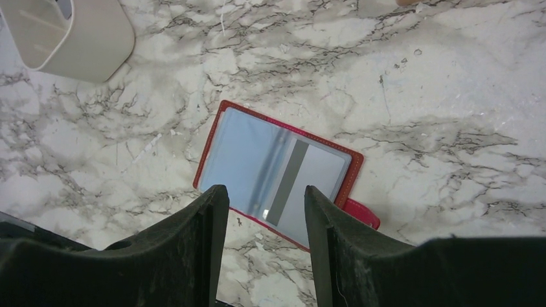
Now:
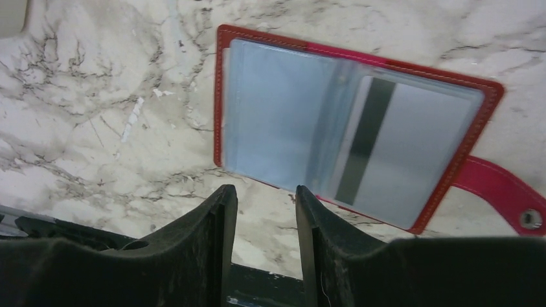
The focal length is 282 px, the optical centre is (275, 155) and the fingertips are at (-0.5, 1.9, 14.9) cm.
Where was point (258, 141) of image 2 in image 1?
[226, 170]
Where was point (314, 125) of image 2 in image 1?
[261, 166]
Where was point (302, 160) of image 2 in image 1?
[250, 189]
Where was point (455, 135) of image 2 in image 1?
[336, 181]
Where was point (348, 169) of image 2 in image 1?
[277, 198]
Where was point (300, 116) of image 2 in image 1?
[254, 158]
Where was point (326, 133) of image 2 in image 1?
[267, 171]
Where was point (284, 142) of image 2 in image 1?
[242, 174]
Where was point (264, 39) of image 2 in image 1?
[245, 111]
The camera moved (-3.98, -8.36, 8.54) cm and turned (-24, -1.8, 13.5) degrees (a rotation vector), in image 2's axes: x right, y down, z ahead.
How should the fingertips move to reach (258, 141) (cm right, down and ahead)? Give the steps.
Same point in image 1: (226, 170)
Lens distortion: small
Corrected for the turn = (226, 170) rotated by (24, 1.8, -13.5) degrees = (223, 60)
Shift in y = 60 - 141 = -81 px
Pixels from centre = 60 - 155 = -95 px
Depth = (focal length × move down - pixels from centre × move ahead) / shift = (282 × (-8.36) - (-95) × 8.54) / (-81) = (-2357.52 - (-811.3)) / (-81) = -1546.22 / (-81) = 19.1 cm
Right of the camera = (x - centre x) × depth / focal length = (258 - 275) × 19.1 / 282 = -1.2 cm
Down from the camera = (y - centre y) × depth / focal length = (141 - 155) × 19.1 / 282 = -0.9 cm
Offset = (right, down, depth) - fingertips = (-1.2, -0.9, 19.1) - (-0.5, 1.9, 14.9) = (-0.7, -2.8, 4.2) cm
Between the fingers? no
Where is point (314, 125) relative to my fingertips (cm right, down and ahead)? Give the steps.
Same point in image 1: (261, 166)
Lens distortion: small
Corrected for the turn = (261, 166) rotated by (24, 1.8, -13.5) degrees = (258, 46)
Shift in y = 46 - 125 = -79 px
Pixels from centre = 46 - 155 = -109 px
Depth = (focal length × move down - pixels from centre × move ahead) / shift = (282 × (-8.36) - (-109) × 8.54) / (-79) = (-2357.52 - (-930.86)) / (-79) = -1426.66 / (-79) = 18.1 cm
Right of the camera = (x - centre x) × depth / focal length = (314 - 275) × 18.1 / 282 = 2.5 cm
Down from the camera = (y - centre y) × depth / focal length = (125 - 155) × 18.1 / 282 = -1.9 cm
Offset = (right, down, depth) - fingertips = (2.5, -1.9, 18.1) - (-0.5, 1.9, 14.9) = (3.0, -3.8, 3.2) cm
Between the fingers? no
